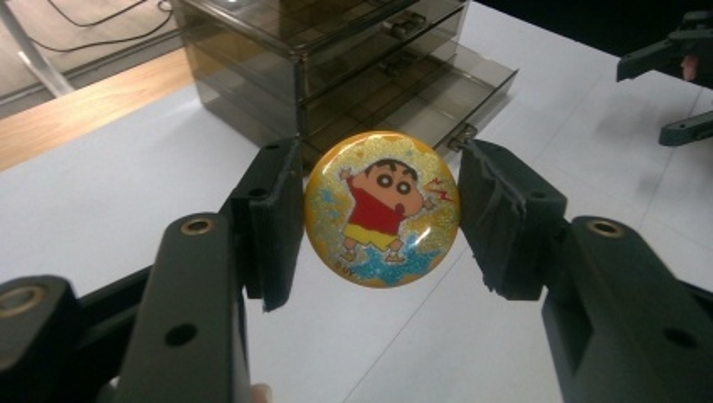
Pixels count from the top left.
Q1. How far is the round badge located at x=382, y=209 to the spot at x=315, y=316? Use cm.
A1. About 14.8 cm, straight-line.

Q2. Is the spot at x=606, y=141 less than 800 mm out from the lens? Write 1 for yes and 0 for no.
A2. 1

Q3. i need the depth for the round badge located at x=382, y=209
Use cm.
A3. Roughly 9.4 cm from the viewpoint.

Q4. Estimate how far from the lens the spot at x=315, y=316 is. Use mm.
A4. Depth: 222 mm.

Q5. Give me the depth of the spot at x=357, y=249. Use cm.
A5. About 9.5 cm from the camera.

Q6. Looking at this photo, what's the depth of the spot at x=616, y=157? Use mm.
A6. 335 mm from the camera.

